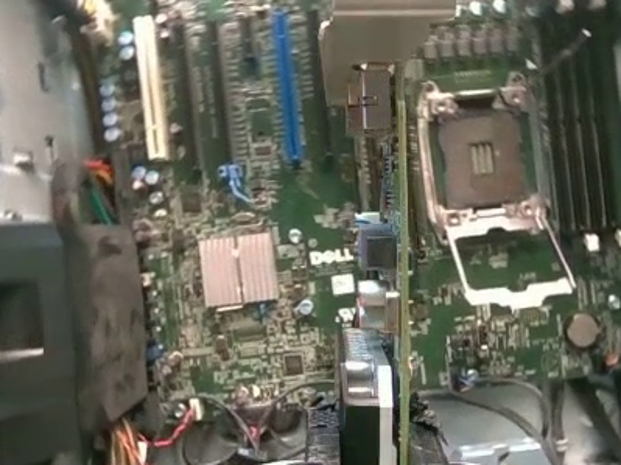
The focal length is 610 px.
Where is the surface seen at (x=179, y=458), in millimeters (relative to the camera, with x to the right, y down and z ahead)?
(-79, 137, 373)

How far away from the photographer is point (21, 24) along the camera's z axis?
30.8 cm

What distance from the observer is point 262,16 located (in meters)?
0.381

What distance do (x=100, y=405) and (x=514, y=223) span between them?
0.822 feet

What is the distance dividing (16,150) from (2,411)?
119 mm

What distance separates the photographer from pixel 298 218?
1.250 feet

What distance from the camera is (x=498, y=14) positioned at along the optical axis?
37.9cm

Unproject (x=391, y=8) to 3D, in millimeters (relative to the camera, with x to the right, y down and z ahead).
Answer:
(17, -46, 126)

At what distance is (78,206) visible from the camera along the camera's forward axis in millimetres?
316

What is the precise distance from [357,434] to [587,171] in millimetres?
311

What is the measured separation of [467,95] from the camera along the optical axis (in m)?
0.376

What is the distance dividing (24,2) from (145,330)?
0.192m

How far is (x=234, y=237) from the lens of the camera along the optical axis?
0.378m

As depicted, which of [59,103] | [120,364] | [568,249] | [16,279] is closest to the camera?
[16,279]

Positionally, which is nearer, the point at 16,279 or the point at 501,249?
the point at 16,279

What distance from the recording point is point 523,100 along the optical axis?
0.376 m

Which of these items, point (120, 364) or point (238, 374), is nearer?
point (120, 364)
